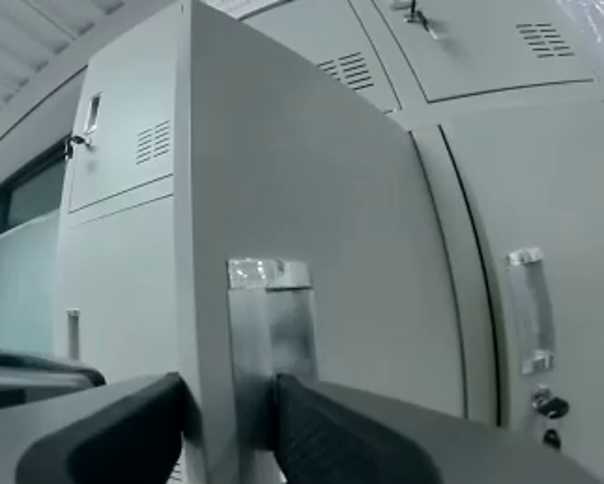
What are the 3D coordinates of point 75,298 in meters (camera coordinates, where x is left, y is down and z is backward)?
(0.360, 0.095, -0.358)

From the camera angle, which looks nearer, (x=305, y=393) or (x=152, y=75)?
(x=305, y=393)

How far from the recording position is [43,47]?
3.705ft

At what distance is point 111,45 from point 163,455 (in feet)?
2.624

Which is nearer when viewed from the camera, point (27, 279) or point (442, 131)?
point (442, 131)

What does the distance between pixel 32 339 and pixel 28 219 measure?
1.089m

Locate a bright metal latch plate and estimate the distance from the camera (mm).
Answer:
(266, 380), 100 mm

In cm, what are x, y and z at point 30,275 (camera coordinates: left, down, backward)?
(202.9, 27.4, -151.4)

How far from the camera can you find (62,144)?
5.531 feet

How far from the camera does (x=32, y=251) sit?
61.52 inches

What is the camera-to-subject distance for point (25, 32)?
0.966 m

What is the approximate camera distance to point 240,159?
110 mm

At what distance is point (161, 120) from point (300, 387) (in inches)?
17.39

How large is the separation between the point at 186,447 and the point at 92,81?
737mm

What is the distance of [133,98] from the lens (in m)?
0.420

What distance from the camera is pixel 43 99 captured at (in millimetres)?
1289

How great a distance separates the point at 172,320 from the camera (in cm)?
31.4

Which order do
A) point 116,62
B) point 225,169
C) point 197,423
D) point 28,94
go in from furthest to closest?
point 28,94 > point 116,62 > point 225,169 > point 197,423

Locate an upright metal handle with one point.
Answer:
(528, 313)
